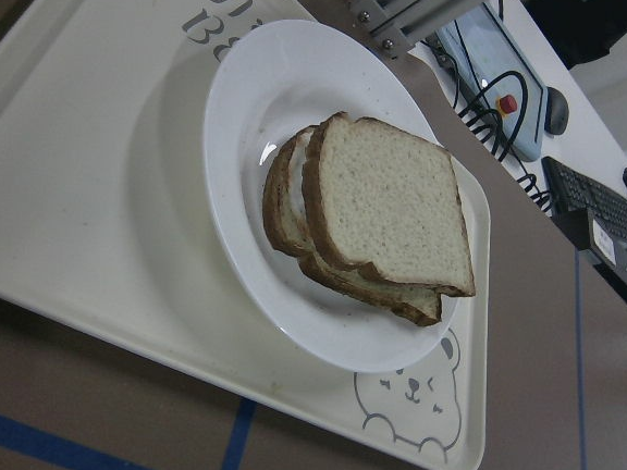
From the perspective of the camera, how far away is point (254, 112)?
0.30 meters

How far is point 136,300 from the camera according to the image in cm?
23.4

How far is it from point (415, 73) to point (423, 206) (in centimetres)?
19.1

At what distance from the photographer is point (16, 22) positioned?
230 millimetres

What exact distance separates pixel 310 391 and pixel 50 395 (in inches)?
5.34

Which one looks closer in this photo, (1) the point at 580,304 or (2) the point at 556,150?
(1) the point at 580,304

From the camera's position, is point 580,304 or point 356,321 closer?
point 356,321

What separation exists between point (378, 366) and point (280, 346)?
5.8 centimetres

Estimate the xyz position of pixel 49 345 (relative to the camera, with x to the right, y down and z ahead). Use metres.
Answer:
(-0.109, 0.046, 0.208)

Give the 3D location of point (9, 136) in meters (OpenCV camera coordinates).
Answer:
(-0.131, -0.042, 0.216)

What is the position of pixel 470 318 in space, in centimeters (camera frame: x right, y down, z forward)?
(13.0, 6.9, 41.9)

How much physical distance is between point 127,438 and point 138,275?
72 millimetres

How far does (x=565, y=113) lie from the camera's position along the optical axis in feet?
3.20

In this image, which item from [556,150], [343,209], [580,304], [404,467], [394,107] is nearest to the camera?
[343,209]

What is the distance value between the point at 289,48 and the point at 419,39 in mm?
163

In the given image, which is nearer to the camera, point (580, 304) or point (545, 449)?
point (545, 449)

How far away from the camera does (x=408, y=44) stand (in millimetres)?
432

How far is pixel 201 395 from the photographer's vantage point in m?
0.25

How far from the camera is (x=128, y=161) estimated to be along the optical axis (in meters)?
0.25

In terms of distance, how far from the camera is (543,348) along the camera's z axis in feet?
1.62

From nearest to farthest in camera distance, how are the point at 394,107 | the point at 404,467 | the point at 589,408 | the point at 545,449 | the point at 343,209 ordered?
1. the point at 343,209
2. the point at 404,467
3. the point at 394,107
4. the point at 545,449
5. the point at 589,408

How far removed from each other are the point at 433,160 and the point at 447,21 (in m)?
0.14

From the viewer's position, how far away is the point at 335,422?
291 millimetres
